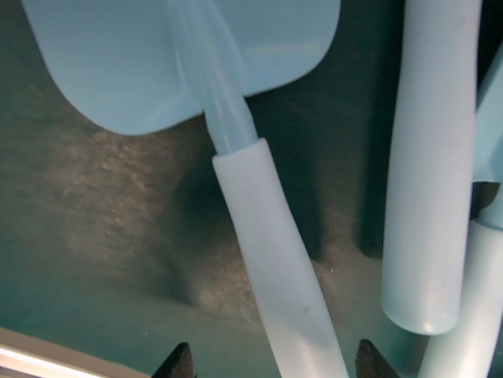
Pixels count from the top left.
### Tell me whether the light blue plastic shovel at (x=180, y=19) is left or right of the end effector. Return JSON.
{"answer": "left"}

